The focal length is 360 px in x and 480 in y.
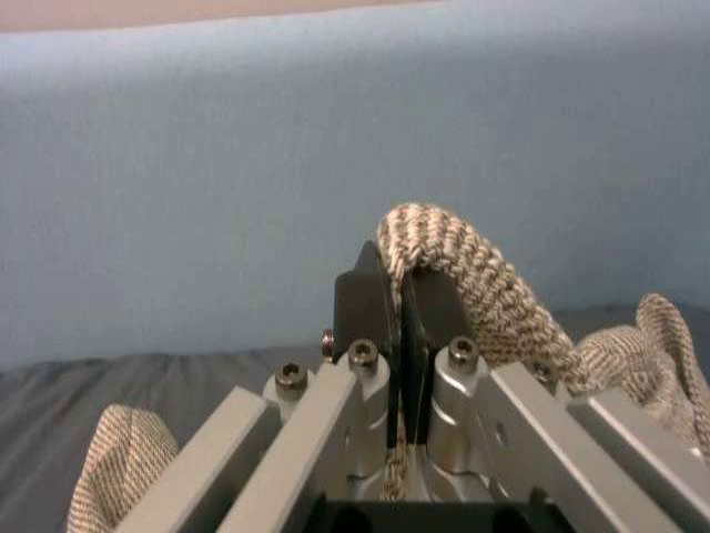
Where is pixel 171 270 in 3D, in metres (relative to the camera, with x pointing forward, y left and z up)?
(0.556, 0.276, -0.003)

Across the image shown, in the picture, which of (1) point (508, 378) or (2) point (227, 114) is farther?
(2) point (227, 114)

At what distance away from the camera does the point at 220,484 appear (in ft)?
0.205

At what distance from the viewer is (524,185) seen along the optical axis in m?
0.558

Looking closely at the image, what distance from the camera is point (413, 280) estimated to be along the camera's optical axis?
113mm

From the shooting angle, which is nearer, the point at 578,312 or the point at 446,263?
the point at 446,263

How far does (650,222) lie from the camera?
1.978 feet

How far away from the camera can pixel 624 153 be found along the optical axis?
21.80 inches

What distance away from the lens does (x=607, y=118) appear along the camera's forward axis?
1.742 feet

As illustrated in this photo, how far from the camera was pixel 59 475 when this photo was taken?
0.440 metres

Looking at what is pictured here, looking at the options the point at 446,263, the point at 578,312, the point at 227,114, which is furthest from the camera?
the point at 578,312

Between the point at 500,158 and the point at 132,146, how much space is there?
1.712 feet

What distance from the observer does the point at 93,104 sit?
465 millimetres

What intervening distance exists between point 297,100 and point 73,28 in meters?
0.367

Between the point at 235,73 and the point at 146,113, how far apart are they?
12.4 centimetres

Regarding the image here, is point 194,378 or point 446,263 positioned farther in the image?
point 194,378

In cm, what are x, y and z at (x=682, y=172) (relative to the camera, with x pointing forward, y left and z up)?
(57.5, -53.2, 11.4)

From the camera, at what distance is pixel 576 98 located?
51.6 centimetres

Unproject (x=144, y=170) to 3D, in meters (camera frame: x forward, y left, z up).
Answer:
(0.498, 0.285, 0.101)

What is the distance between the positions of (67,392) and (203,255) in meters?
0.254

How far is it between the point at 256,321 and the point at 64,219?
0.956ft

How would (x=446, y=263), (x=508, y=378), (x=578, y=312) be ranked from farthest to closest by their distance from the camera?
1. (x=578, y=312)
2. (x=446, y=263)
3. (x=508, y=378)

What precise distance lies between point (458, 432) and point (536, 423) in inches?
1.05
